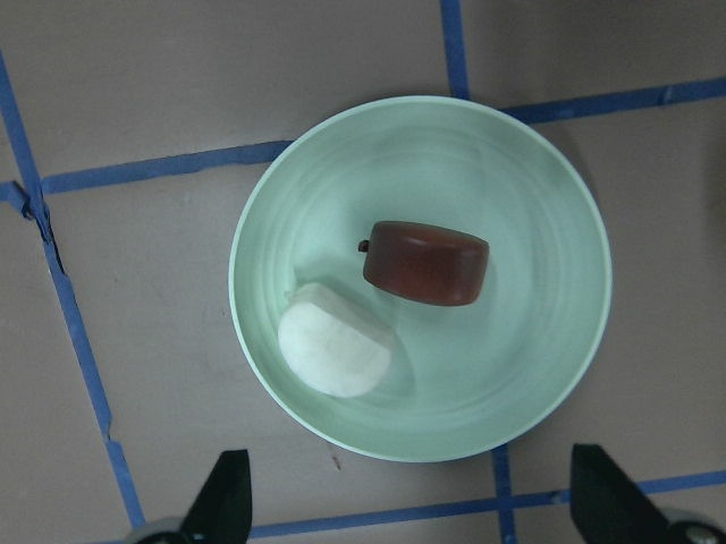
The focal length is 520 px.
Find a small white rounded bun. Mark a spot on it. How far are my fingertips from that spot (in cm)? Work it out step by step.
Where the fingertips would meet: pixel (406, 462), depth: about 16.0 cm
Small white rounded bun: pixel (336, 346), depth: about 26.8 cm
Forward = object depth - fingertip depth = 26.8 - 16.0 = 10.8 cm
Right of the fingertips: about -2.8 cm
Down from the fingertips: about -2.0 cm
Total distance = sqrt(forward^2 + right^2 + down^2) = sqrt(10.8^2 + (-2.8)^2 + (-2.0)^2) = 11.3 cm
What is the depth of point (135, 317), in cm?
29.2
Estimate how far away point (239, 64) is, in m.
0.25
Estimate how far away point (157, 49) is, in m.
0.25
